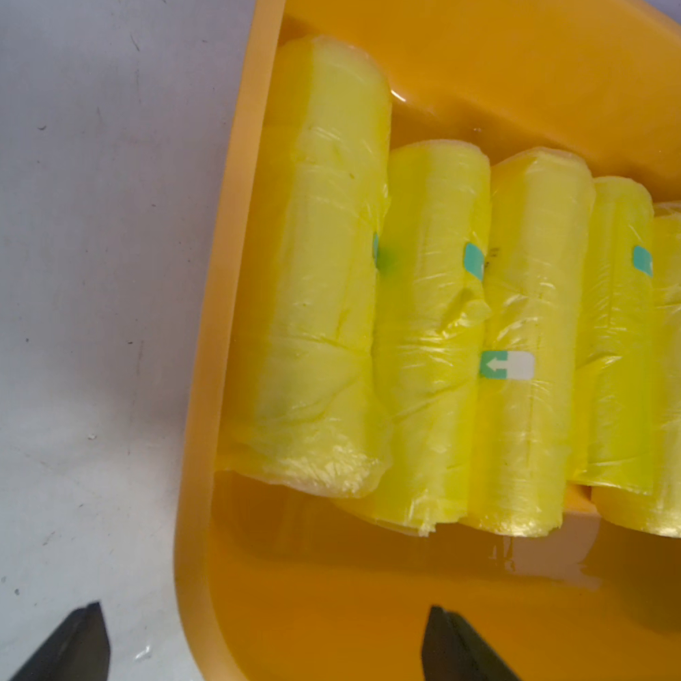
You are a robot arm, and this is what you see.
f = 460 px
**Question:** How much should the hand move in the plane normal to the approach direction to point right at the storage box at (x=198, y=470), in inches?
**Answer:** Left: 0.8 in, up: 0.8 in

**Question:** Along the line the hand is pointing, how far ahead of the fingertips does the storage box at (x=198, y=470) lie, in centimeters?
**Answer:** 2.5 cm

